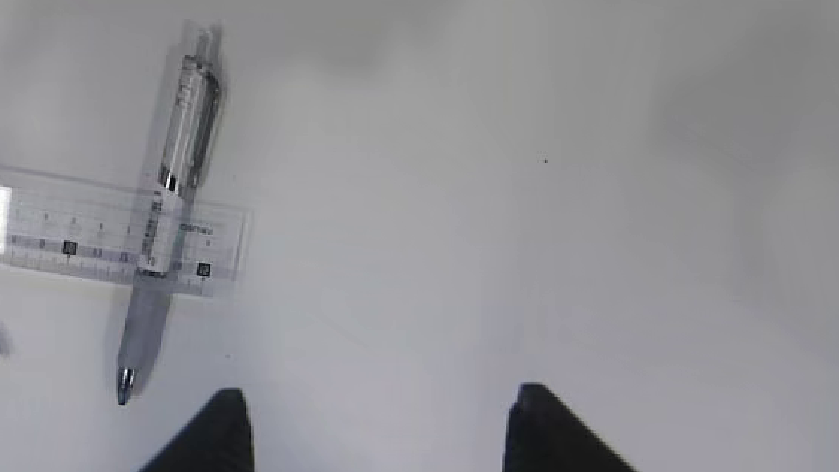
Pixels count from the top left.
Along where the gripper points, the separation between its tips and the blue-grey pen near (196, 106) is 18.1 cm.
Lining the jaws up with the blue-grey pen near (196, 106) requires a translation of 6.6 cm left and 0.8 cm up.
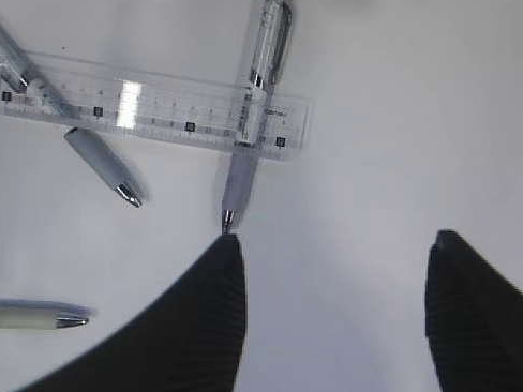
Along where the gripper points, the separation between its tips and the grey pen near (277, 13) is 18.7 cm.
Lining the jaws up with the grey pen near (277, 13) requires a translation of 2.6 cm left and 1.7 cm up.
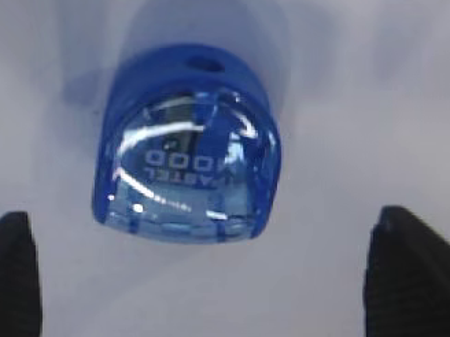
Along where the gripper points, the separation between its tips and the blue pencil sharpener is 1.3 cm.
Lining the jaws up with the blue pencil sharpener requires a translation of 0.2 cm left and 0.7 cm up.
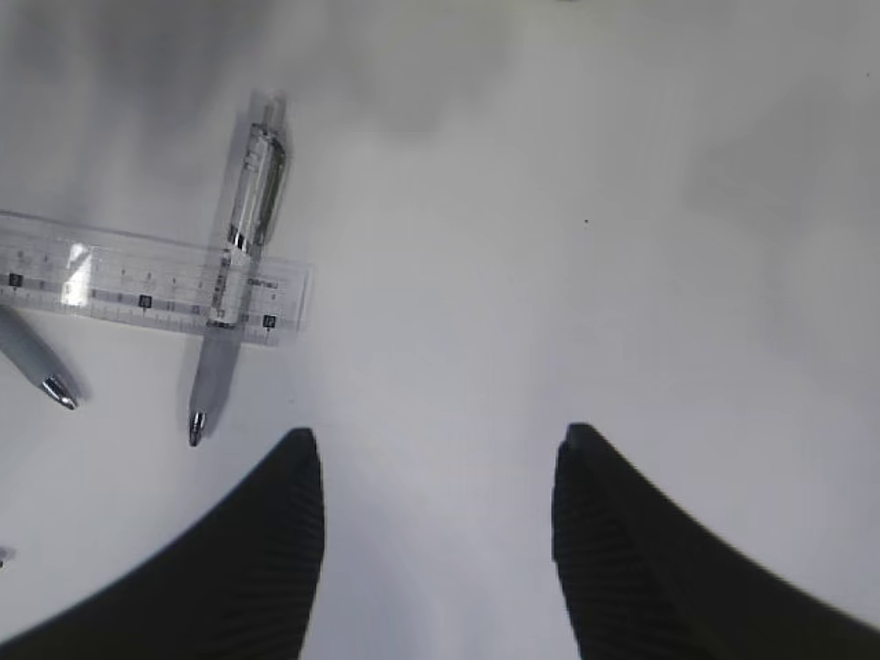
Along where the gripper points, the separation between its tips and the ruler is 16.5 cm.
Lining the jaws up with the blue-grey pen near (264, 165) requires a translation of 6.8 cm left and 1.0 cm up.
